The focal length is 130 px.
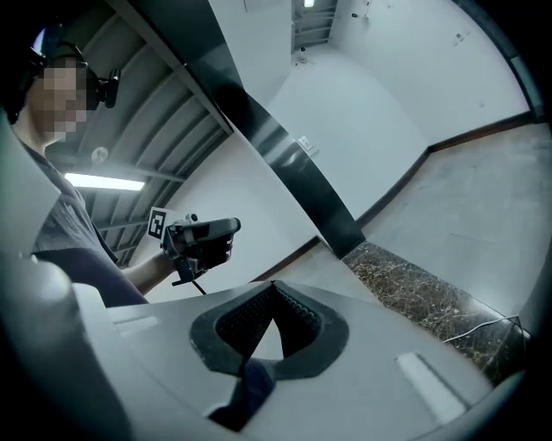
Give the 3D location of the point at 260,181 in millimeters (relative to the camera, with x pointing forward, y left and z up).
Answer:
(2297, 258, 646)

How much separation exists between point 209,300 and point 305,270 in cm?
195.7

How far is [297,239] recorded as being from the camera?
7.653 ft

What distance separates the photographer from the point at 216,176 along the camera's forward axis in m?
2.363

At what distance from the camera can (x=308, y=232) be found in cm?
230.4

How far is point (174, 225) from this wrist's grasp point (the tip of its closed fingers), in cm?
20.1

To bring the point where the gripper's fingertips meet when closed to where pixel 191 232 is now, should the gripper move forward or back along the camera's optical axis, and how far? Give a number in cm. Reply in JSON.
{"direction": "forward", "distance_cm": 10.1}

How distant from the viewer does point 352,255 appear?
141.6 centimetres

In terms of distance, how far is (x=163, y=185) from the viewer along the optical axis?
2.236 m

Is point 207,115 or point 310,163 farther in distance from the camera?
point 207,115

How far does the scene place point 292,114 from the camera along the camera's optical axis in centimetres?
165.9

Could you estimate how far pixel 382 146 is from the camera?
160.4 cm

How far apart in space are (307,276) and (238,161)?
7.435 feet

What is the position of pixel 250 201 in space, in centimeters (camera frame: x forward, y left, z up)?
(234.4, 43.4, 27.5)

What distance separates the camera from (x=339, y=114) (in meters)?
1.599

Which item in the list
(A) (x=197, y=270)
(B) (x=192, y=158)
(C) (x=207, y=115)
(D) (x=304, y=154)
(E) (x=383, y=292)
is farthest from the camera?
(B) (x=192, y=158)

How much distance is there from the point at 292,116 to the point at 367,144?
1239mm

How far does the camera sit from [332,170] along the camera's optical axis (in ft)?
5.650

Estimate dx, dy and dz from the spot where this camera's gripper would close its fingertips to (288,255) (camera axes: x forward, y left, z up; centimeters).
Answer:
(226.1, -27.0, -66.4)

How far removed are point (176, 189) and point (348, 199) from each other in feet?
10.915

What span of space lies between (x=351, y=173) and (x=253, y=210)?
5.690ft

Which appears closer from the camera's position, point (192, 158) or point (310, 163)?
point (310, 163)

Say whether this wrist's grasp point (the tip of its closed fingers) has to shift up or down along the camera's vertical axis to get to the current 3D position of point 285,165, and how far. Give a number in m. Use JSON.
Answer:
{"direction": "up", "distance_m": 0.647}

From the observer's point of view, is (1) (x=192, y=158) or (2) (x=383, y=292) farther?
(1) (x=192, y=158)

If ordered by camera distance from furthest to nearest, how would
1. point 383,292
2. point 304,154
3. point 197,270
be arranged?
point 304,154, point 383,292, point 197,270

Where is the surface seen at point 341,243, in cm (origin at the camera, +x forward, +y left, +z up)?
(150.6, -84.4, -33.0)

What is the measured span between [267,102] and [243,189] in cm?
155.0
